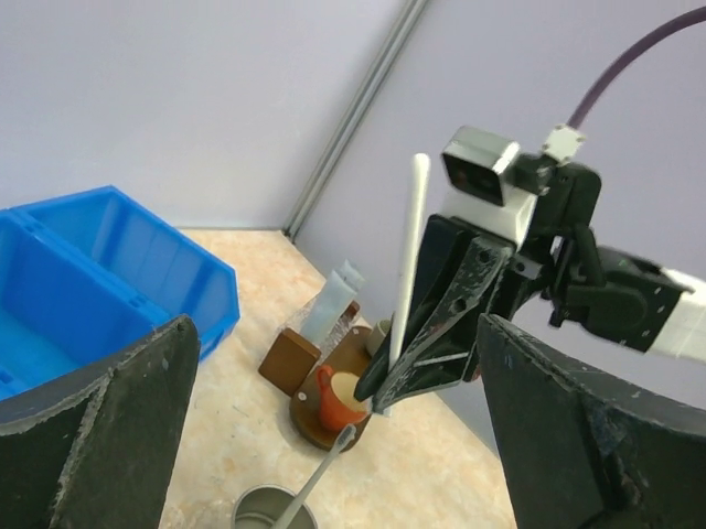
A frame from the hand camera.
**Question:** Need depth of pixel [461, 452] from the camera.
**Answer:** ~0.735 meters

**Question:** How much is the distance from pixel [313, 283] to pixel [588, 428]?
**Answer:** ~0.848 meters

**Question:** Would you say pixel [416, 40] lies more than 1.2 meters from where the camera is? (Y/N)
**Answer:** N

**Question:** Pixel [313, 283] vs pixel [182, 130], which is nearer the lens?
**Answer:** pixel [182, 130]

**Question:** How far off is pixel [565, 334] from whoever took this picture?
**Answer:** ~0.783 meters

